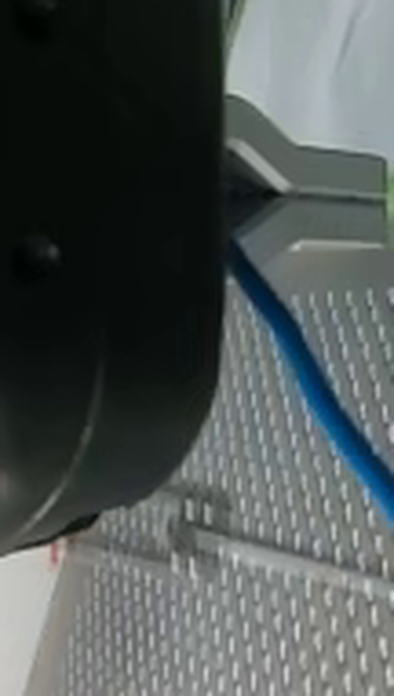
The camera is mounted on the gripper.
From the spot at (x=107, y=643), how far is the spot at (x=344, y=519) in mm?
Going straight from the spot at (x=107, y=643) to the spot at (x=344, y=519) covers 271 millimetres.

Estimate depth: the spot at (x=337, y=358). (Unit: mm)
The spot at (x=337, y=358) sits 578 millimetres from the camera.

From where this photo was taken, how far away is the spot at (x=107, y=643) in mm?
The depth of the spot at (x=107, y=643) is 741 millimetres.

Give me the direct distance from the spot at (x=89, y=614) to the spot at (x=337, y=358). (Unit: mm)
The spot at (x=89, y=614) and the spot at (x=337, y=358) are 305 millimetres apart.

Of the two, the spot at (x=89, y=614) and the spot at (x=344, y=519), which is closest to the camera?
The nearer to the camera, of the spot at (x=89, y=614) and the spot at (x=344, y=519), is the spot at (x=344, y=519).

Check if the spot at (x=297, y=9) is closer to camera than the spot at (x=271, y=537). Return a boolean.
false

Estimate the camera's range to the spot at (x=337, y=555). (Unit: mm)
The z-distance from the camera to the spot at (x=337, y=555) is 523 millimetres.

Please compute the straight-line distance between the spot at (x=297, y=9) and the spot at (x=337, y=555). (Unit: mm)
The 3D distance between the spot at (x=297, y=9) and the spot at (x=337, y=555) comes to 431 millimetres.

